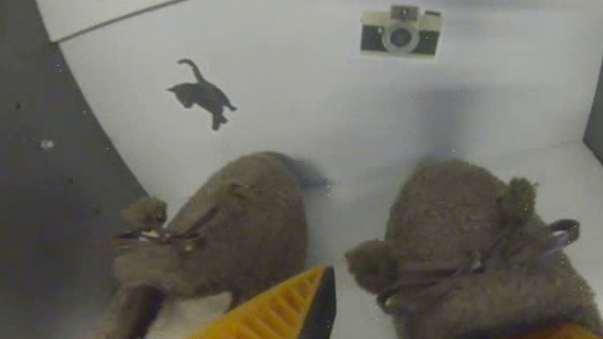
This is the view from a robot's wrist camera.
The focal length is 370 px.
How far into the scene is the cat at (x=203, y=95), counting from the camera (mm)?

209

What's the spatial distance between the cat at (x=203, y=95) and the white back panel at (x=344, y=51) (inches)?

3.4

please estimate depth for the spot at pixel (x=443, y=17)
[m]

0.166

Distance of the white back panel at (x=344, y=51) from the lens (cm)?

18.5

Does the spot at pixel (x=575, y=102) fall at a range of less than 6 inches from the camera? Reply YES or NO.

NO

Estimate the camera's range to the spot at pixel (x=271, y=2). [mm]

167

